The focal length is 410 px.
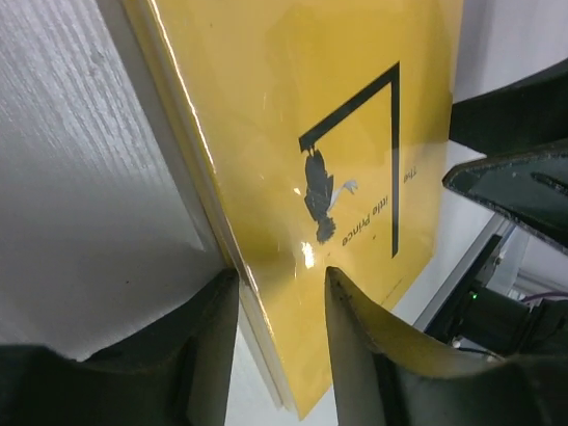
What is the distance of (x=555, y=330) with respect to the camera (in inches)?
14.91

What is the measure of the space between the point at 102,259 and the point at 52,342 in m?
0.025

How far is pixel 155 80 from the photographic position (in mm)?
100

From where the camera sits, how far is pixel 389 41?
167 mm

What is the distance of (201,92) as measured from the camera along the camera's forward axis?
109 millimetres

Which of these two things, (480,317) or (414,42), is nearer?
(414,42)

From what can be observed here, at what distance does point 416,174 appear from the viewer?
0.765ft

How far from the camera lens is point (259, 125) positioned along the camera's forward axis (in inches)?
5.06

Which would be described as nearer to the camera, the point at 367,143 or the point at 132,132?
the point at 132,132

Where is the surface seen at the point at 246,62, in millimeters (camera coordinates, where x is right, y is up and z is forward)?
(-11, 43, 117)

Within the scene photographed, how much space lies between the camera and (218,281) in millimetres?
125

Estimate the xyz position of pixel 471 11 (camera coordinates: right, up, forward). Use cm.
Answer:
(10.2, 10.9, 22.2)

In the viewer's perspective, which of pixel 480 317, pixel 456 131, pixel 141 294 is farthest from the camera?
pixel 480 317

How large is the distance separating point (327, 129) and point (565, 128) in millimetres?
150

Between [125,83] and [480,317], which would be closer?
[125,83]

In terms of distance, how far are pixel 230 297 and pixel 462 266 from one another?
36.9 centimetres

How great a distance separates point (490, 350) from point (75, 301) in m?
0.433

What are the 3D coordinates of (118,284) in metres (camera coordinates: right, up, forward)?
(-0.047, -0.020, 0.113)

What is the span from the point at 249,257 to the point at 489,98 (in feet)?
0.555

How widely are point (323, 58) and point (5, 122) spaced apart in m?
0.098

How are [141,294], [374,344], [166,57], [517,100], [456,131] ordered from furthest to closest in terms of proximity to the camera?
[456,131]
[517,100]
[141,294]
[166,57]
[374,344]

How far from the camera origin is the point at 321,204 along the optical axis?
17.0 centimetres

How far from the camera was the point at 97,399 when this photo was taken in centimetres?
4.3
